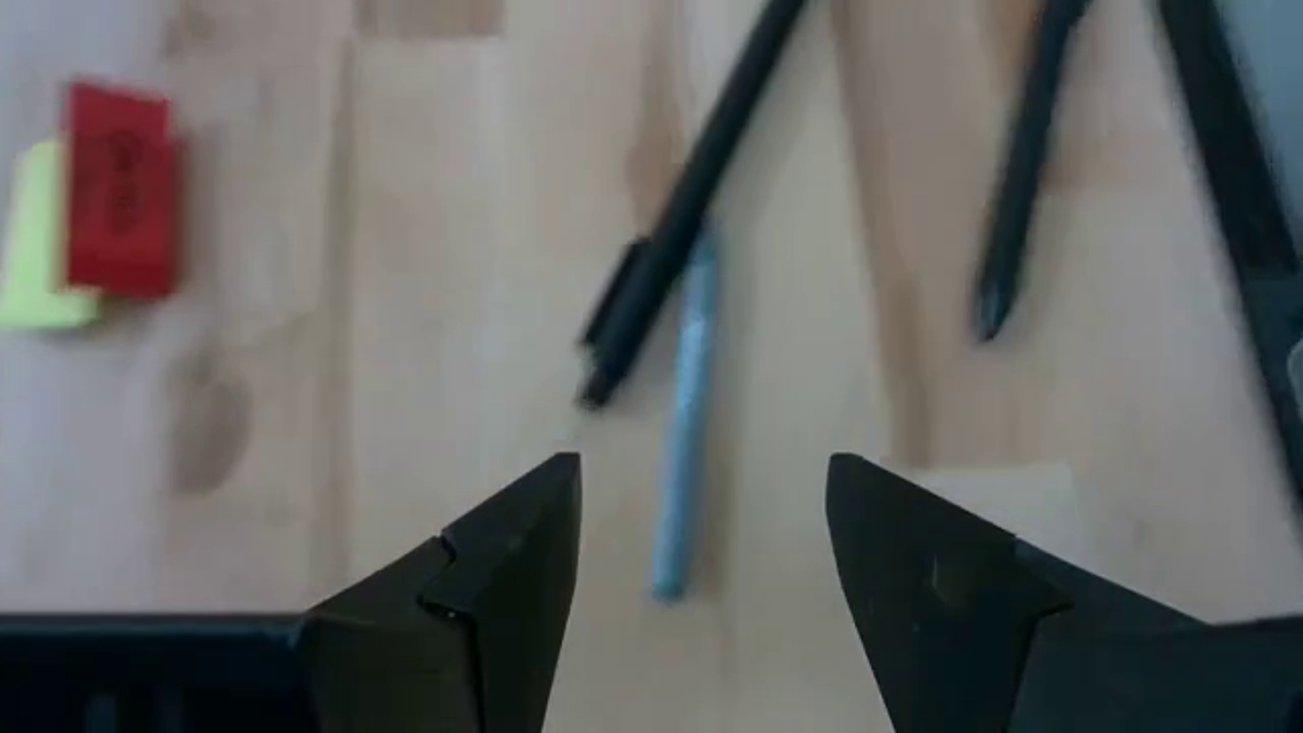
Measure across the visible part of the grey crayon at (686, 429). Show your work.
Real size: about 8.9 cm
Edges: (667, 601), (709, 225)
Apparent size = sqrt((709 - 667)^2 + (601 - 225)^2) = 378 px
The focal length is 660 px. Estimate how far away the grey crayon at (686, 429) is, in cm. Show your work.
Depth = focal length * real size / apparent size = 660 * 8.9 / 378 = 15.5 cm
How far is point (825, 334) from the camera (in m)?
0.16
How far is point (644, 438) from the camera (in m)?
0.15
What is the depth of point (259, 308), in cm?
15.8
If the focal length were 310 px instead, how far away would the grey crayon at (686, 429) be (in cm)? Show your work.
Depth = focal length * real size / apparent size = 310 * 8.9 / 378 = 7.3 cm
